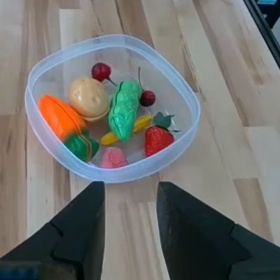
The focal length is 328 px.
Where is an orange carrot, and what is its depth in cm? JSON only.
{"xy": [56, 116], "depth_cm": 33.6}
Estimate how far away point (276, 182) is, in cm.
37.8
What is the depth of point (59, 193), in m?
0.338
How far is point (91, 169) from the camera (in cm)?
32.7
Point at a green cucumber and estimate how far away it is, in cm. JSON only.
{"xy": [125, 107], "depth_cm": 35.0}
